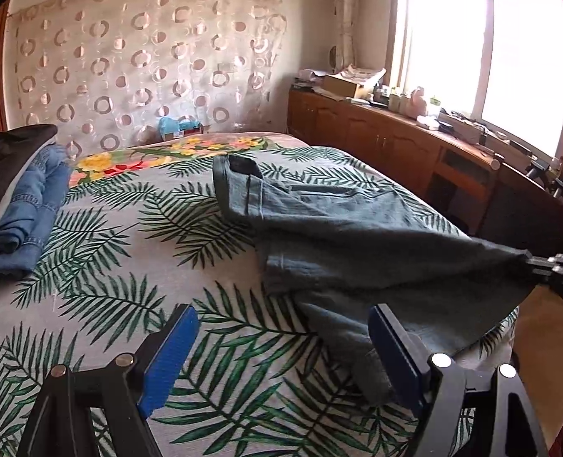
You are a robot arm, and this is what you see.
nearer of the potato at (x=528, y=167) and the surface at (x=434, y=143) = Not found.
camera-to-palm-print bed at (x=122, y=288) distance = 19.2cm.
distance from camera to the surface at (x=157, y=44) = 137.3cm.
